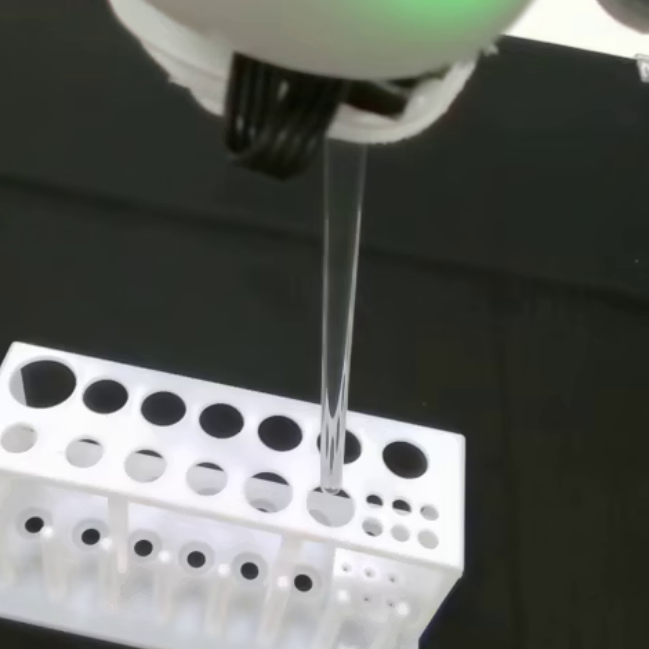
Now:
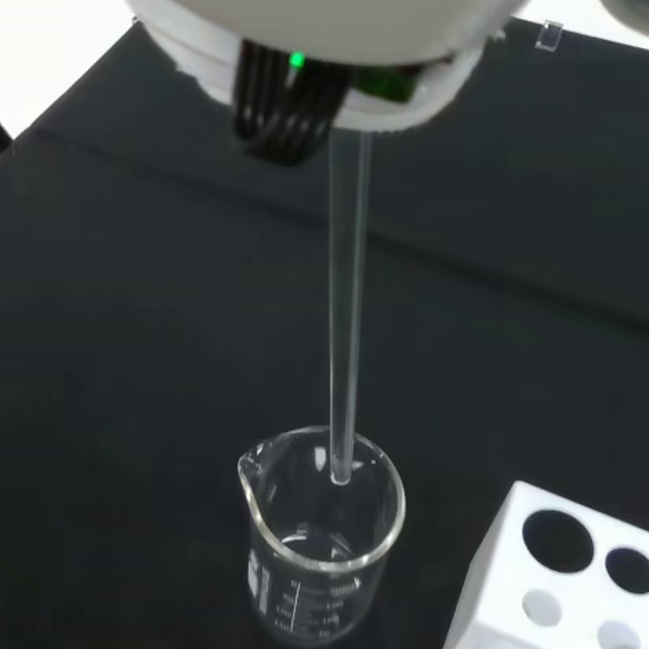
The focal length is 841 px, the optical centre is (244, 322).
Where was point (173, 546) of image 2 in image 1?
out of view
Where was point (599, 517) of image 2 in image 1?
[85, 359]
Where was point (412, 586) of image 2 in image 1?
out of view
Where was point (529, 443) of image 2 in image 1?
[90, 328]
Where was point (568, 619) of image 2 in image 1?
[41, 443]
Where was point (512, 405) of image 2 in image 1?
[78, 298]
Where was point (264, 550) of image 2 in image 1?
out of view
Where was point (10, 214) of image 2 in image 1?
out of view
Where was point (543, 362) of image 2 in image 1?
[109, 259]
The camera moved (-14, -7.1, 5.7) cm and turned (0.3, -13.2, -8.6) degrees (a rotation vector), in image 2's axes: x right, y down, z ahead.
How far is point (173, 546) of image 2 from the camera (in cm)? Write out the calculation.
Match in image 1: out of view, so can't triangulate
Estimated depth ≈ 45.5 cm
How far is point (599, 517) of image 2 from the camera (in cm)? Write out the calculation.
Match in image 1: (85, 359)
Lens distortion: small
Without the rotation = (85, 359) rotated by (-0.3, 13.2, 8.6) degrees = (276, 353)
Shift in x = 276 − 599 = -323 px
Pixels from centre = 276 − 244 = 32 px
Depth = (focal length × move right − pixels from centre × move ahead) ÷ shift = (841 × (-14) − 32 × 5.7) ÷ (-323) = (-11774 − 182.4) ÷ (-323) = -11956.4 ÷ (-323) = 37.0 cm
